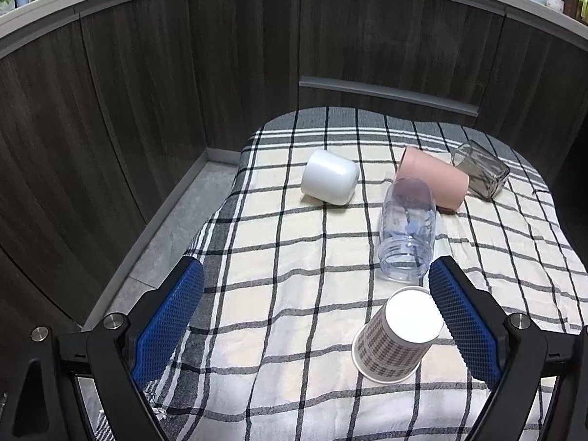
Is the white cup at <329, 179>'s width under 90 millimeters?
Yep
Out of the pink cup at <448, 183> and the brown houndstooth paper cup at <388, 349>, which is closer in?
The brown houndstooth paper cup
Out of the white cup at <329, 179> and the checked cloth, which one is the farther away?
The white cup
